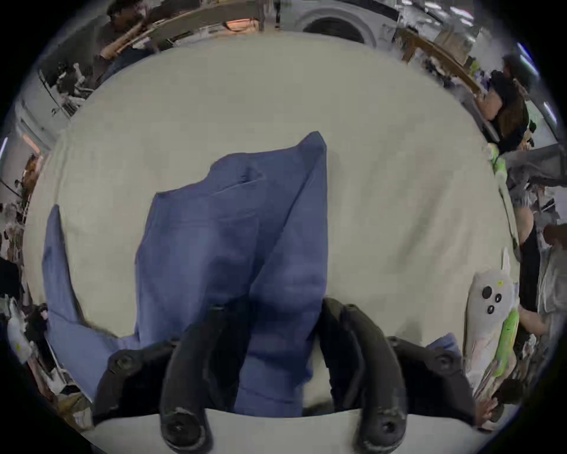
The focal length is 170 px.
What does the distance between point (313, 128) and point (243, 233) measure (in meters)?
0.112

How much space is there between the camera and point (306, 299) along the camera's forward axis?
96 mm

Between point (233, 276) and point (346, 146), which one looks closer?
point (233, 276)

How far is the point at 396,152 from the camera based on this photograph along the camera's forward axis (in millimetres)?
136

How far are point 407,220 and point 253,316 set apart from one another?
0.462 ft

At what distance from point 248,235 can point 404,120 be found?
243 mm

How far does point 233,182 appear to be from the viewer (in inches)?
4.29

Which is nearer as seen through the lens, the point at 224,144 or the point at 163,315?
the point at 163,315

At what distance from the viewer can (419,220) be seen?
0.118 meters

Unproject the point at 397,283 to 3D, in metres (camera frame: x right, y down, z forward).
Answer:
(0.086, 0.043, 0.103)

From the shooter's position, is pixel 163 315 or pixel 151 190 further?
pixel 151 190

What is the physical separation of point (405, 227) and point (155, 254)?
19.5 centimetres

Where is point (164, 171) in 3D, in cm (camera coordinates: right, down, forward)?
(-10.6, -4.9, 12.0)

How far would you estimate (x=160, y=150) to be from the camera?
12.6 cm

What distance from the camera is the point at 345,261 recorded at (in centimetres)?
10.7

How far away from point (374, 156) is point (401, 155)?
3.9cm

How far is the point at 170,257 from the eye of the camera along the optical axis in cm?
9.9

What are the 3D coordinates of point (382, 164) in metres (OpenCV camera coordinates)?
(0.091, -0.058, 0.130)

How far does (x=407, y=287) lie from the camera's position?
0.102 meters

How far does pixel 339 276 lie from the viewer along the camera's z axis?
0.104 m

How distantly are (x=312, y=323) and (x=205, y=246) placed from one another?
81 millimetres
